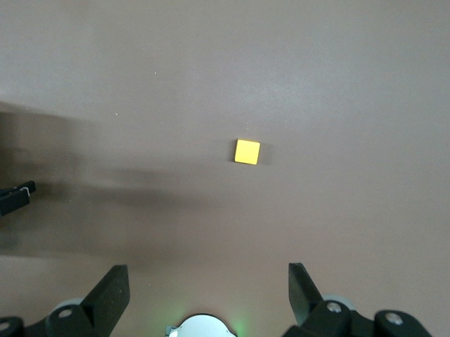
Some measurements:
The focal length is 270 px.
Jaw opening for the yellow block, in inches?
~2.0 inches
At what distance from the camera does the yellow block appear, in inches?
~24.2 inches
